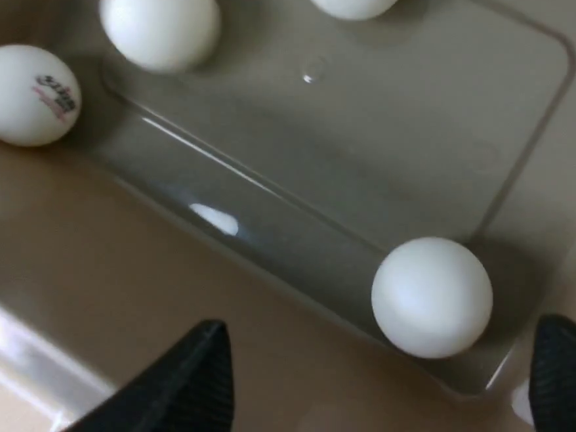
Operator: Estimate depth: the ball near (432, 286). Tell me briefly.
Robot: The ball near (432, 286) appears at a camera distance of 7.2 inches.
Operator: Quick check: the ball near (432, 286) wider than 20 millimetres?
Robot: Yes
